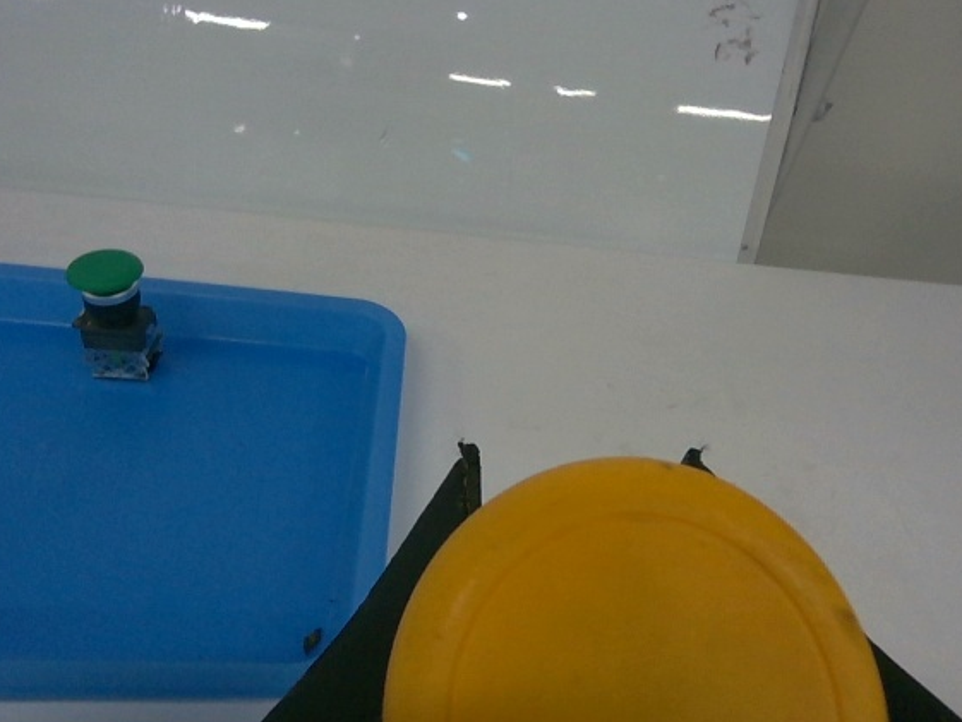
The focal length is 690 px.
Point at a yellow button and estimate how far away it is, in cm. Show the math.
Location: (631, 604)
Opposite edges: (415, 590), (842, 590)
Size in pixels = 842 - 415 = 427 px
Real size ≈ 4.1 cm
Distance from the camera = focal length · real size / size in pixels = 690 · 4.1 / 427 = 6.6 cm
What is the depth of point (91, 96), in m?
0.558
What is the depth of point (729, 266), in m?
0.674
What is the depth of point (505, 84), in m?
0.599
